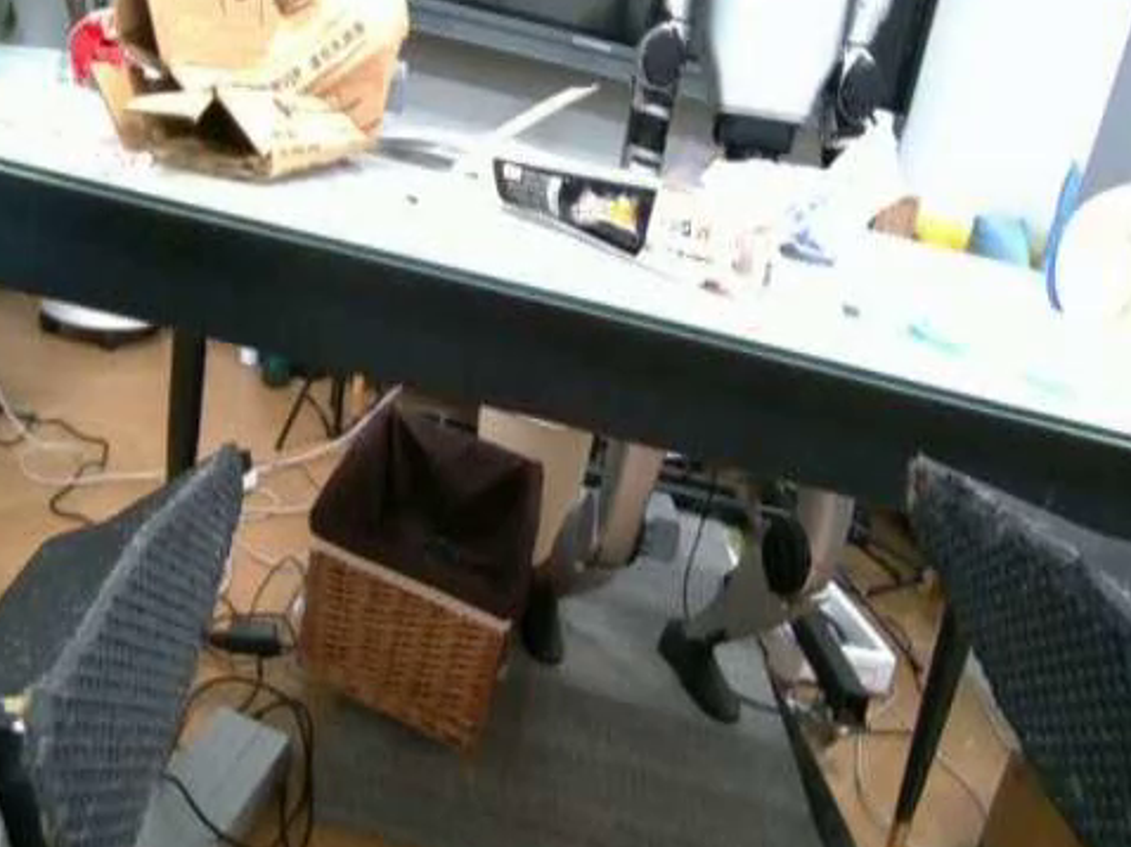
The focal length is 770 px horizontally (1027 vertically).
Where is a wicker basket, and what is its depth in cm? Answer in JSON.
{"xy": [389, 639], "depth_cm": 111.7}
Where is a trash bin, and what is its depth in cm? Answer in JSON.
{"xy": [427, 514], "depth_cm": 145.8}
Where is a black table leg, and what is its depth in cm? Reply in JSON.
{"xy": [947, 668], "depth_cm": 110.8}
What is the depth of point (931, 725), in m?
1.139
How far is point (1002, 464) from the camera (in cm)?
31.7
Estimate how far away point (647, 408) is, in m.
0.328
